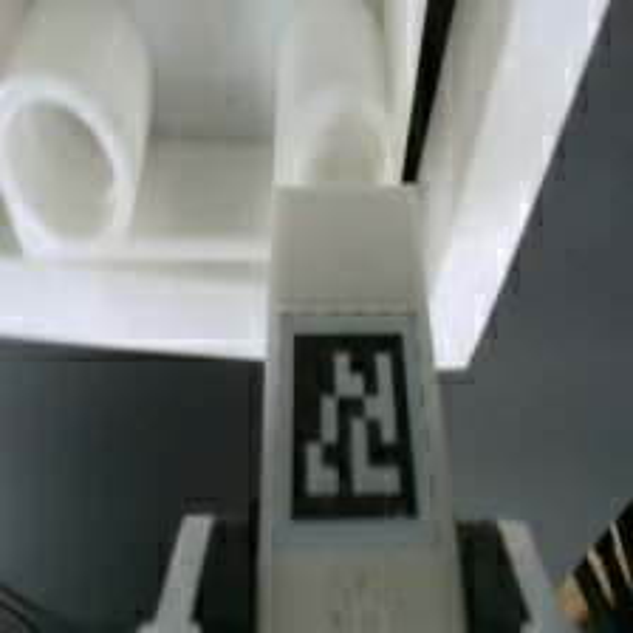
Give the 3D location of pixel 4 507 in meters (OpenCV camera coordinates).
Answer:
(-0.168, 0.058, 0.236)

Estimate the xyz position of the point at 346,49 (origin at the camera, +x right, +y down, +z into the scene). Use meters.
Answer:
(0.006, -0.038, 0.114)

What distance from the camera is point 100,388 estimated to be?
0.196 meters

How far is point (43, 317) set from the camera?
0.132 m

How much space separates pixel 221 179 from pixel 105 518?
0.167m

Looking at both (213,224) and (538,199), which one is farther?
(538,199)

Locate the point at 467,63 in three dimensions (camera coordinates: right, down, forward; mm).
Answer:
(38, -36, 117)

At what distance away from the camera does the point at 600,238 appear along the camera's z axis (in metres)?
0.170

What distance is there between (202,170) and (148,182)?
15mm

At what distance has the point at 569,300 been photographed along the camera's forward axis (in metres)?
0.185

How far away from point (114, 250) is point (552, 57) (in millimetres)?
114

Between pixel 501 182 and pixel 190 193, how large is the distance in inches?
3.43

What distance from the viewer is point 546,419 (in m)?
0.224

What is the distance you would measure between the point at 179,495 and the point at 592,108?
211 mm

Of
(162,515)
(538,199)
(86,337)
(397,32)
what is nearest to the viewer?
(397,32)

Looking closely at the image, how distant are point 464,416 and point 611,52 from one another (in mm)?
112

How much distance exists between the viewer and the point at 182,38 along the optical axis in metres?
0.125

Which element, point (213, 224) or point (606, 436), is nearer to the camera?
point (213, 224)

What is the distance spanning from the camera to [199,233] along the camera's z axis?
12.7cm

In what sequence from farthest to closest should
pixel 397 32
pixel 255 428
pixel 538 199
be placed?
pixel 255 428 → pixel 538 199 → pixel 397 32

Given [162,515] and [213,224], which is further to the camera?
[162,515]

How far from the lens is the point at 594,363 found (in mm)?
205

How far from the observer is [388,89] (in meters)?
0.115
